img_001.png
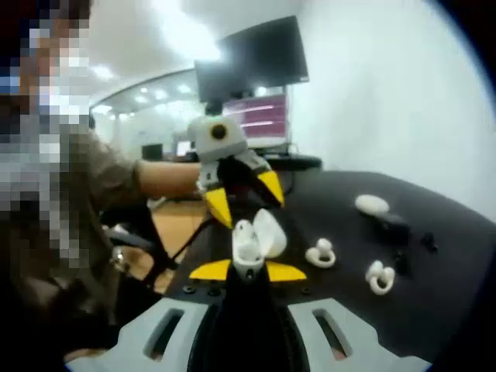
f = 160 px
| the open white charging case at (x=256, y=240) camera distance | 110 millimetres |
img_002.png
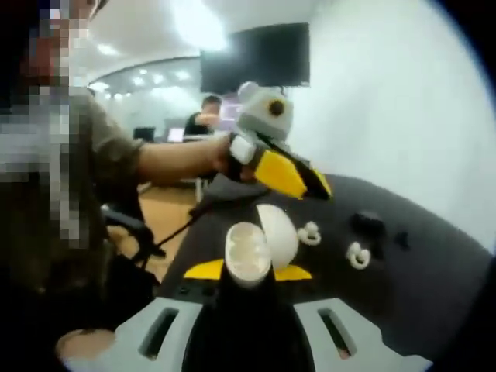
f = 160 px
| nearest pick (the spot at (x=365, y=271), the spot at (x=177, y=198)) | the spot at (x=365, y=271) |
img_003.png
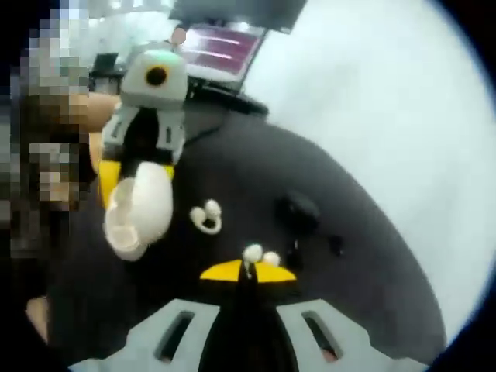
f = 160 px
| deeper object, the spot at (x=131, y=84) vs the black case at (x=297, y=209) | the black case at (x=297, y=209) |
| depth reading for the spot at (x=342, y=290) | 130 millimetres |
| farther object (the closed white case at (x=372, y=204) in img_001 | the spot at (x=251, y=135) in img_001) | the spot at (x=251, y=135) in img_001 |
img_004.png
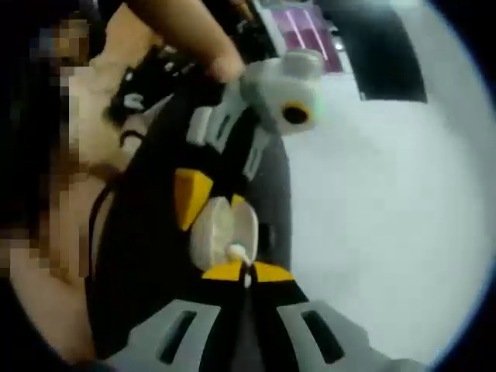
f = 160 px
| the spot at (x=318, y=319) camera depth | 46 millimetres |
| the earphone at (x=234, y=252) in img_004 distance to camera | 119 millimetres |
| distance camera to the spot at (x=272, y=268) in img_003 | 94 millimetres |
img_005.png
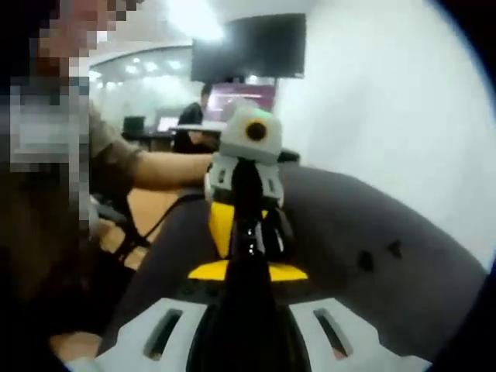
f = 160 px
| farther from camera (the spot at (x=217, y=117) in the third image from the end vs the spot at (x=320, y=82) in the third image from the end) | the spot at (x=320, y=82) in the third image from the end |
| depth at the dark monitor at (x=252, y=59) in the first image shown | 580 millimetres |
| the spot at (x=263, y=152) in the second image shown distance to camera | 127 millimetres |
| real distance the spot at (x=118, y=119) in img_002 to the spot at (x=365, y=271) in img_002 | 3535 millimetres |
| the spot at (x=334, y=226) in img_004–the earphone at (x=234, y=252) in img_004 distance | 668 millimetres |
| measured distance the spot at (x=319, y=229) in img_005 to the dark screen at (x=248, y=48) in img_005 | 776 millimetres |
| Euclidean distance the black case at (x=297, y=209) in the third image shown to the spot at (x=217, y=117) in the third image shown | 378 millimetres |
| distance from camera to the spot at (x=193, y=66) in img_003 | 507 millimetres |
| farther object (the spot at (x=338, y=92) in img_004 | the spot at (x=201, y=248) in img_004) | the spot at (x=338, y=92) in img_004 |
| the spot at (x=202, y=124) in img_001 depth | 216 millimetres |
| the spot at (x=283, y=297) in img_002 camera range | 65 millimetres |
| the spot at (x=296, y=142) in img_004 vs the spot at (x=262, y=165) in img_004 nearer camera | the spot at (x=262, y=165) in img_004 |
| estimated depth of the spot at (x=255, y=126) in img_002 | 202 millimetres |
